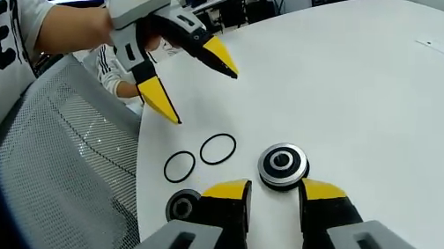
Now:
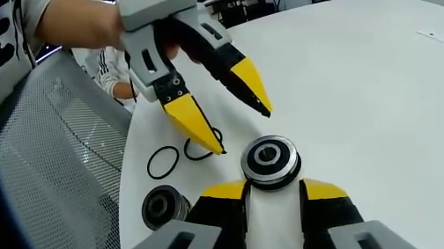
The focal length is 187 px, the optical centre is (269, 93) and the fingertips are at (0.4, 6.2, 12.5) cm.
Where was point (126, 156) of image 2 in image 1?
[139, 160]
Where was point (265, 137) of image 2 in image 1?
[278, 145]
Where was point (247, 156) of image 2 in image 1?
[263, 161]
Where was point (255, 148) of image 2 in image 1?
[270, 154]
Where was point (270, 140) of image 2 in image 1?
[283, 147]
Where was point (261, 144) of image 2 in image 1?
[275, 151]
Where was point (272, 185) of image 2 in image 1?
[284, 187]
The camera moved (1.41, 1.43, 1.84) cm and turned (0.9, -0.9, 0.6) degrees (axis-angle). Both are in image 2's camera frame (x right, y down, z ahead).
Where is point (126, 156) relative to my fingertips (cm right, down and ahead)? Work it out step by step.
Match in image 1: (139, 160)
Lens distortion: too large to triangulate
Depth by eye ≈ 17.9 cm
Right of the camera ≈ -18.5 cm
Down from the camera ≈ 8.2 cm
Offset = (right, down, depth) − fingertips = (-18.5, 8.2, 17.9) − (0.4, 6.2, 12.5) = (-18.9, 2.0, 5.4) cm
Between the fingers? no
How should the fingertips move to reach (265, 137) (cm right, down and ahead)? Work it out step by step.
Match in image 1: (278, 145)
Lens distortion: small
Corrected for the turn = (278, 145) rotated by (-0.9, 0.9, -0.6) degrees = (282, 148)
Parallax in x = 282 − 265 = 17 px
Pixels from centre = 282 − 269 = 13 px
Depth = (focal length × move right − pixels from centre × move ahead) ÷ parallax = (187 × 1.41 − 13 × 1.84) ÷ 17 = (263.67 − 23.92) ÷ 17 = 239.75 ÷ 17 = 14.1 cm
Right of the camera ≈ -0.3 cm
Down from the camera ≈ 3.5 cm
Offset = (right, down, depth) − fingertips = (-0.3, 3.5, 14.1) − (0.4, 6.2, 12.5) = (-0.7, -2.7, 1.6) cm
Between the fingers? no
